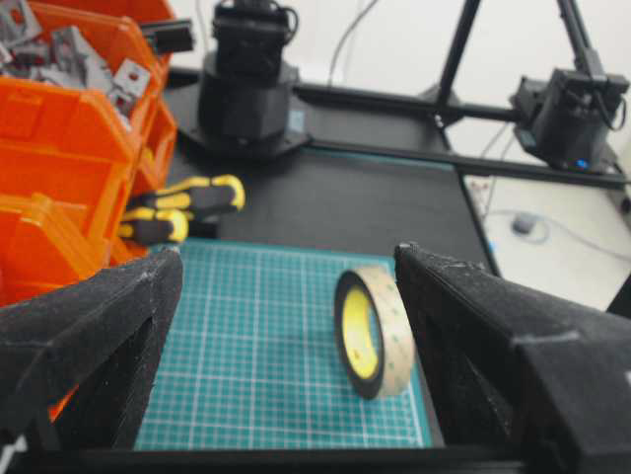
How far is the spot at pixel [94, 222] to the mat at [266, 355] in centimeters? 30.6 cm.
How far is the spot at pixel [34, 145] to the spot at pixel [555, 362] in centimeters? 35.3 cm.
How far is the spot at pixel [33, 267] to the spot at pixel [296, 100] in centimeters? 72.0 cm.
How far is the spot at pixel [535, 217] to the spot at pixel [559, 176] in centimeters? 126.0 cm.
